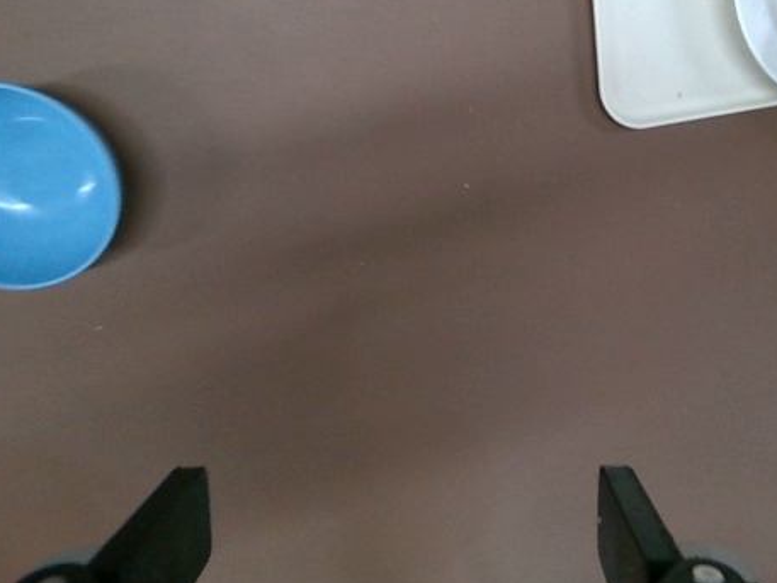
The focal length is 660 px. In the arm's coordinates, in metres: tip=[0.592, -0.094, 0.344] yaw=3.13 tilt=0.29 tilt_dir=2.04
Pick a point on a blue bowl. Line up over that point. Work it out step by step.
Blue bowl: pixel (9, 182)
Spot straight below the gripper: (367, 158)
Gap right in the image: about -0.250 m
Gap up in the image: about -0.001 m
Image right, in the arm's axes = (cos(yaw), sin(yaw)) = (cos(3.13), sin(3.13)) = (-1.000, 0.012)
Image up, in the arm's axes = (-sin(yaw), cos(yaw)) = (-0.012, -1.000)
Move = gap right * image right + gap up * image up = -0.250 * (-1.000, 0.012) + (-0.001) * (-0.012, -1.000) = (0.250, -0.002) m
Goal = tip + move = (0.592, -0.094) + (0.250, -0.002) = (0.842, -0.096) m
Length of the move = sqrt(0.250^2 + (-0.002)^2) = 0.250 m
Lined up to begin with (within 0.02 m)? 0.250 >= 0.02, so no
